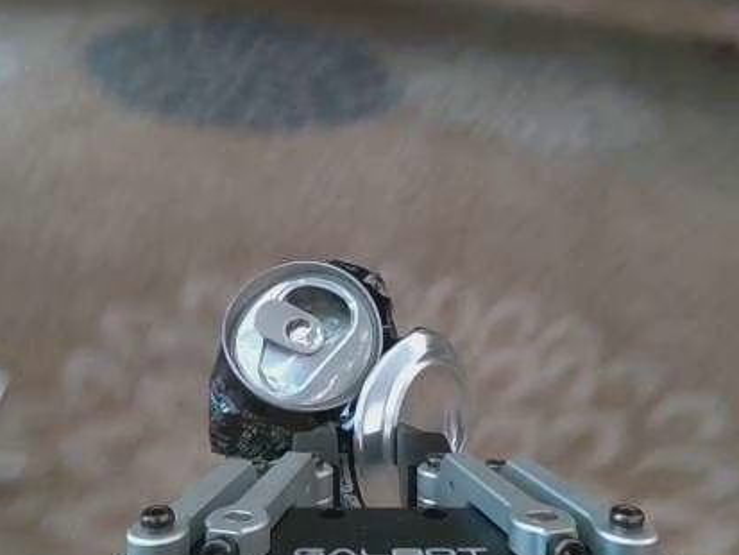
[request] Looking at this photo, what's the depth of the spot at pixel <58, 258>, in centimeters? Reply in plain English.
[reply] From where the picture was taken, the spot at pixel <58, 258> is about 47.3cm away.
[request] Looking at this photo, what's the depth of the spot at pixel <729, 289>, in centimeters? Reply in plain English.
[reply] From where the picture was taken, the spot at pixel <729, 289> is about 57.1cm away.
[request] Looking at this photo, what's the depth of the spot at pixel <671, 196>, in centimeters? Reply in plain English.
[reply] From where the picture was taken, the spot at pixel <671, 196> is about 70.0cm away.
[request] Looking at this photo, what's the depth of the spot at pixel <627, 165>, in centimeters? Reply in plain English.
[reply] From where the picture was taken, the spot at pixel <627, 165> is about 74.3cm away.
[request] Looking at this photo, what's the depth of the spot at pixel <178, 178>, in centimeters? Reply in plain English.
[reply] From where the picture was taken, the spot at pixel <178, 178> is about 58.7cm away.
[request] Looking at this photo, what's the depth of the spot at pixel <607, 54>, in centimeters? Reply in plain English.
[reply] From where the picture was taken, the spot at pixel <607, 54> is about 108.8cm away.
